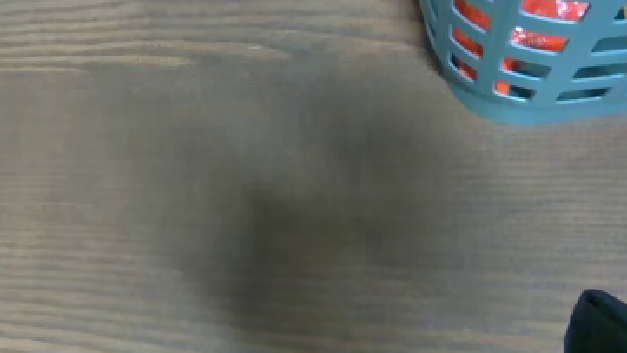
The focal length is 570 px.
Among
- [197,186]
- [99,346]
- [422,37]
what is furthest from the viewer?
[422,37]

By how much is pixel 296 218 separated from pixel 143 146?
4.04 inches

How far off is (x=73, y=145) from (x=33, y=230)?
57mm

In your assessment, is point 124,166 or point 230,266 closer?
point 230,266

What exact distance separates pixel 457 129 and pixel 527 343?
0.367ft

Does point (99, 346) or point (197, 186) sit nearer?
point (99, 346)

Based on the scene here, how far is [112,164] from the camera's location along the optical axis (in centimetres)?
32.6

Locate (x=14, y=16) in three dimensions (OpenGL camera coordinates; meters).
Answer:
(-0.217, 0.116, -0.377)

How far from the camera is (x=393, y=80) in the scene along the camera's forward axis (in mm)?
337

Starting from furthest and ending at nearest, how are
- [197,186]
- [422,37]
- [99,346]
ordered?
[422,37]
[197,186]
[99,346]

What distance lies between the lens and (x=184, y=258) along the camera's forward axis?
0.302 metres

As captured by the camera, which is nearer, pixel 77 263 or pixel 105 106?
pixel 77 263

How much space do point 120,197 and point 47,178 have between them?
5.1 cm

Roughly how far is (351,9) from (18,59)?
0.752ft

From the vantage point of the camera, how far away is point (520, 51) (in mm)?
234

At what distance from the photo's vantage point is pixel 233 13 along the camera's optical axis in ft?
1.193

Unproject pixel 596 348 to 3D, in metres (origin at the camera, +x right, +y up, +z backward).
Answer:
(0.043, -0.026, -0.095)

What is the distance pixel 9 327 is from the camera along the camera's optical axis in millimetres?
292

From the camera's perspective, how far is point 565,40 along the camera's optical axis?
0.757 ft

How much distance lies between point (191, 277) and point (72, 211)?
0.085 metres

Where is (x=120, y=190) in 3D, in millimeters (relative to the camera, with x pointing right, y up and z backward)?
(-112, -8, -319)

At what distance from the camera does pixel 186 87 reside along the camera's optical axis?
34.4cm

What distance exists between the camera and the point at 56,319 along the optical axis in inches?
11.52
